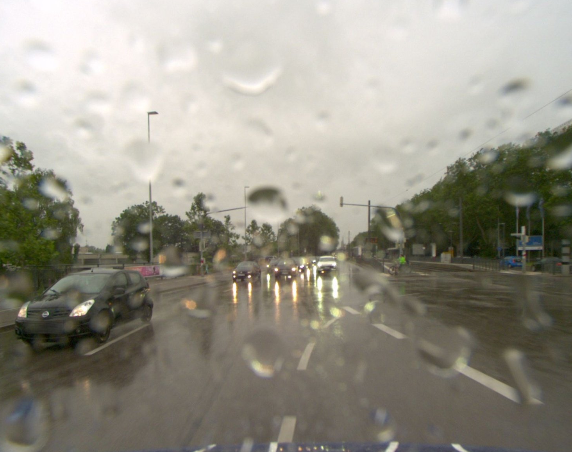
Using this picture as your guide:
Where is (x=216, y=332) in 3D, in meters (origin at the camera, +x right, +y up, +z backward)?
(-1.68, -2.53, -8.14)

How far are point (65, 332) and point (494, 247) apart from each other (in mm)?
73610

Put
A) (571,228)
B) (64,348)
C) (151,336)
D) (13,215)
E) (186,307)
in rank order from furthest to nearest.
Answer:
(571,228), (13,215), (186,307), (151,336), (64,348)

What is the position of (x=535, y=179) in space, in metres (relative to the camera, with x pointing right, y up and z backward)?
(36.48, 6.46, -54.73)

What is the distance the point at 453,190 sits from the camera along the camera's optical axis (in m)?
65.9

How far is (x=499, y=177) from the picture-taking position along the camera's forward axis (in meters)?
59.4

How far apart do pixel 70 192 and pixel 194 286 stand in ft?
136

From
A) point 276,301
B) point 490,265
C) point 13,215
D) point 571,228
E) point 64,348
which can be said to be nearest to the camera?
point 64,348

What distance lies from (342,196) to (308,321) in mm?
22367

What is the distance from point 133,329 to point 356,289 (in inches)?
450

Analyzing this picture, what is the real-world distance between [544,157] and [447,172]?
51.2ft

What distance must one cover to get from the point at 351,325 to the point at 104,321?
562cm

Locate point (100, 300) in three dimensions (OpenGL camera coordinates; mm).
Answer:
(-3786, -1515, -6957)

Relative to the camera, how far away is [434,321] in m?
8.86

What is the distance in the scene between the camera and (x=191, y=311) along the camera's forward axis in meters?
11.6

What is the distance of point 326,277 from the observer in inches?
1354

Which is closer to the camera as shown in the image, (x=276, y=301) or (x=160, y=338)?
(x=160, y=338)

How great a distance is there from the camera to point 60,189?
52936 millimetres

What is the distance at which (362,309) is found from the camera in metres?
10.9

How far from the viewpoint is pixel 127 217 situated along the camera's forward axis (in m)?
69.0

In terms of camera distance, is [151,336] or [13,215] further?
[13,215]

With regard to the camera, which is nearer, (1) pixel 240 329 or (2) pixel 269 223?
(1) pixel 240 329

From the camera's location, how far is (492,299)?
12.7 m
